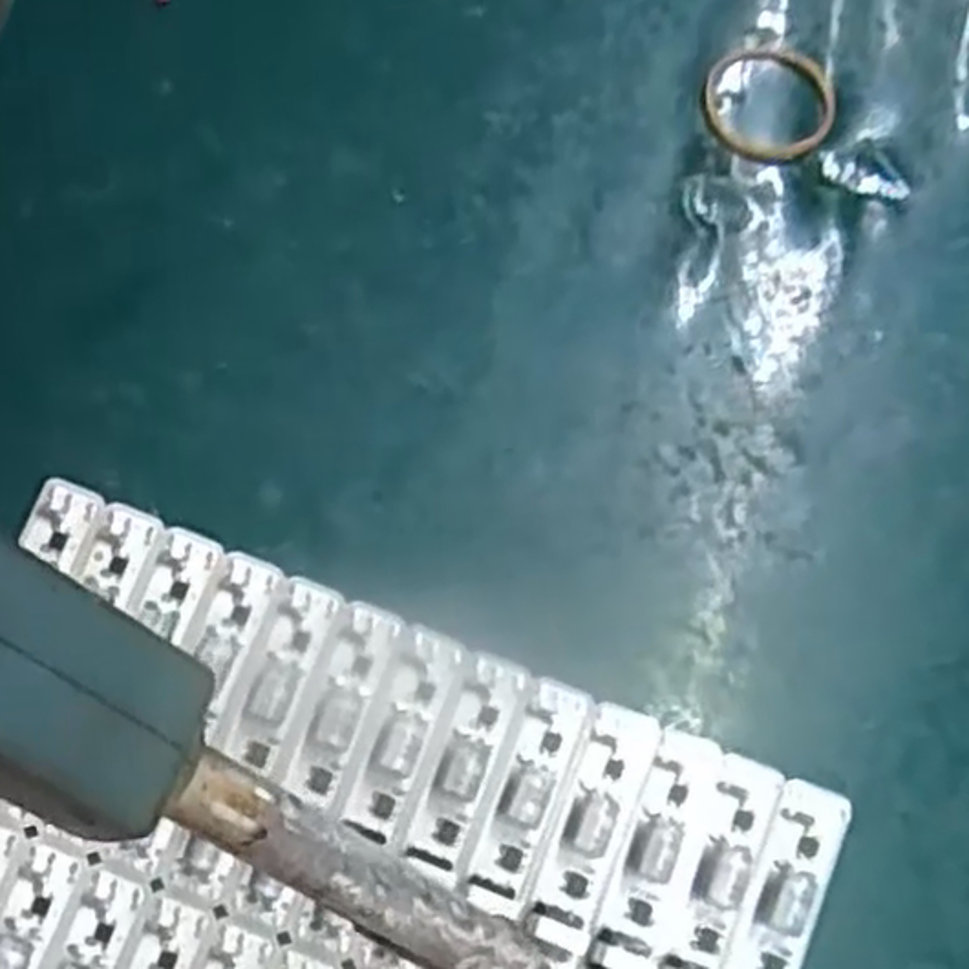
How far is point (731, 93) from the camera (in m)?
0.300
